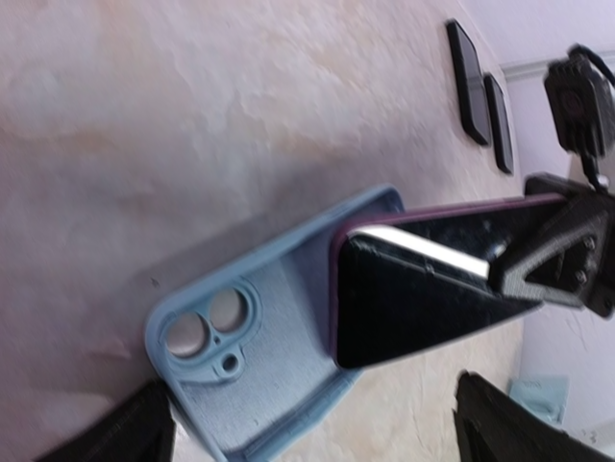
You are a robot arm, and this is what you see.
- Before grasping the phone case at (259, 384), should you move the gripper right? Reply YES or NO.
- NO
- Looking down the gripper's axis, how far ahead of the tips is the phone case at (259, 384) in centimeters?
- approx. 2.3 cm
